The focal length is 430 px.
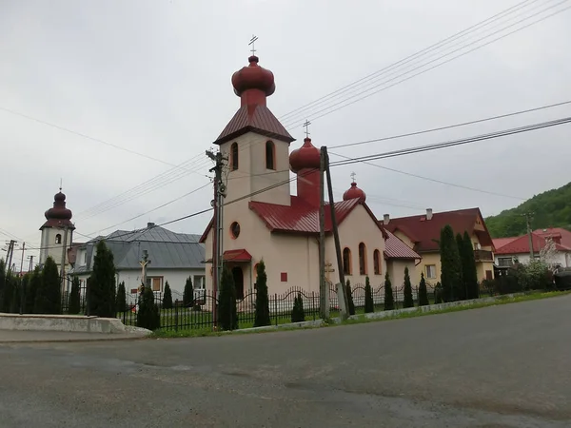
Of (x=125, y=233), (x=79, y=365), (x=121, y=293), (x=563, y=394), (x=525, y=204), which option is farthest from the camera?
(x=525, y=204)

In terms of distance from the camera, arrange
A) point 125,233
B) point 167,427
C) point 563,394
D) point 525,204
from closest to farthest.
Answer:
1. point 167,427
2. point 563,394
3. point 125,233
4. point 525,204

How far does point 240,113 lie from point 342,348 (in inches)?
748

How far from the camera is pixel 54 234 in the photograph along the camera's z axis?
44156mm

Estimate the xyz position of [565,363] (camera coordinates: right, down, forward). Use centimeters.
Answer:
(485, 260, 742)

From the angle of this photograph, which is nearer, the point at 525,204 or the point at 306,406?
the point at 306,406

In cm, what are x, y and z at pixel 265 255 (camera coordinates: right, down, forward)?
(-102, 217, 2242)

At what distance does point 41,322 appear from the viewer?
15.4m

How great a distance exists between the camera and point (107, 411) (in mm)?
5082

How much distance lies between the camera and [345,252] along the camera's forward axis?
2519 cm

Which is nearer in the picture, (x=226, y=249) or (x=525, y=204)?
(x=226, y=249)

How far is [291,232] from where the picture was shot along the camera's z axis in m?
22.6

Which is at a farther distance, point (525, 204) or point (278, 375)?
point (525, 204)

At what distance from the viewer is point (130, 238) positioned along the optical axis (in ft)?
115

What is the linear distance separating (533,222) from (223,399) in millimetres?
50096

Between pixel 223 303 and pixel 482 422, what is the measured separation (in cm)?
1132

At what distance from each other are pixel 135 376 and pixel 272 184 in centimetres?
1861

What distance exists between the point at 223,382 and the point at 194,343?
5527 mm

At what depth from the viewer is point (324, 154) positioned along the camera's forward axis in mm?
16812

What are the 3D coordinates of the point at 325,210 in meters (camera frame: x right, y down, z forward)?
(2.53, -0.21, 26.83)

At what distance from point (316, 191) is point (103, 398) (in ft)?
77.1

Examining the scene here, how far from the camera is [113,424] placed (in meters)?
4.57

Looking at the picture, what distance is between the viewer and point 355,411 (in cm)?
501
